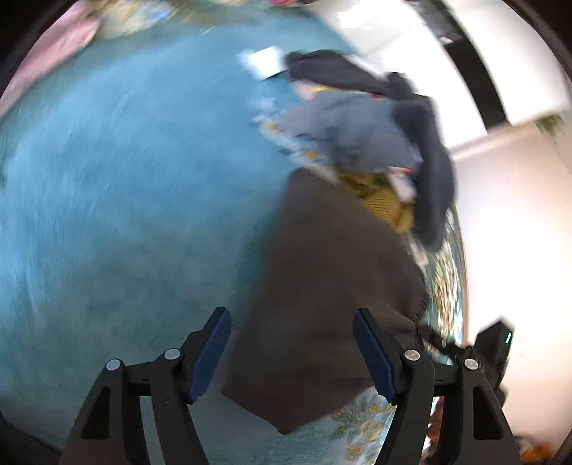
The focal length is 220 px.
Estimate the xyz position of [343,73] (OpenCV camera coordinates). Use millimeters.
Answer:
(101, -328, 301)

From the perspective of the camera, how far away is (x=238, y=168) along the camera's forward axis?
0.24m

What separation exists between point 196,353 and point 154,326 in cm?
11.3

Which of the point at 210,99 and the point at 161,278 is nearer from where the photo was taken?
the point at 161,278

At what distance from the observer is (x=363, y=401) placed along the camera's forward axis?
10.15 inches

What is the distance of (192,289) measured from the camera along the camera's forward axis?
0.18 m

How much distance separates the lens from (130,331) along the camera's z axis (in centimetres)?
13.6

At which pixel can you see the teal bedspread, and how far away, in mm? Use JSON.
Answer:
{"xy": [125, 197], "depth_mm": 155}

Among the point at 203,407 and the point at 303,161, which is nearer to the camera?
the point at 203,407

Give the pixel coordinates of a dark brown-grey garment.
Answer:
(332,286)

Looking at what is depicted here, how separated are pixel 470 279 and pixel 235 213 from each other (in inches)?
66.41

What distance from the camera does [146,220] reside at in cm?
16.6

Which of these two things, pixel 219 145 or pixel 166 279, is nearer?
pixel 166 279

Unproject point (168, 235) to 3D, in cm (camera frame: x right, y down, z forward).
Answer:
(-11.0, -1.3, 17.7)

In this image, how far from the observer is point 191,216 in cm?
19.5

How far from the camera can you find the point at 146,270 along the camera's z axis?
0.16 metres

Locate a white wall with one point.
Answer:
(518, 233)

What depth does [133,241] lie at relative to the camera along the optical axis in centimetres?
15.5

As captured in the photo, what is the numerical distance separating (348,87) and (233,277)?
14.35 inches

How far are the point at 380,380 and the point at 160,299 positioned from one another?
6.75 inches
